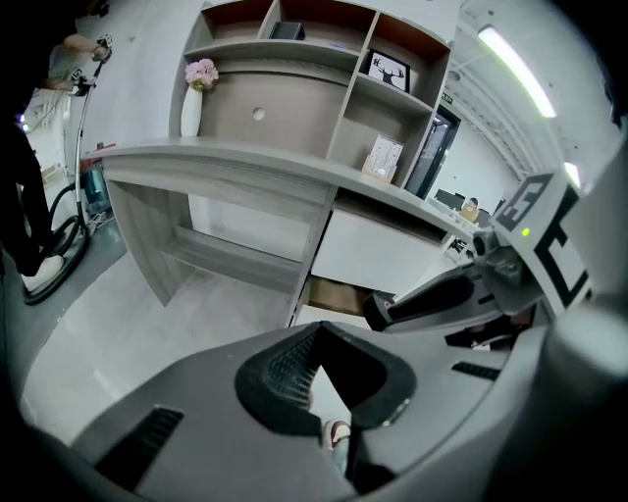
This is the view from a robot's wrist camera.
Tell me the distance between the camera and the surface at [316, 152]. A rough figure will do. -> 487 mm
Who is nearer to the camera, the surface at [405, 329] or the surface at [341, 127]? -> the surface at [405, 329]
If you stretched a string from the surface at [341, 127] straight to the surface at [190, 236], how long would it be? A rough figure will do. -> 756 mm
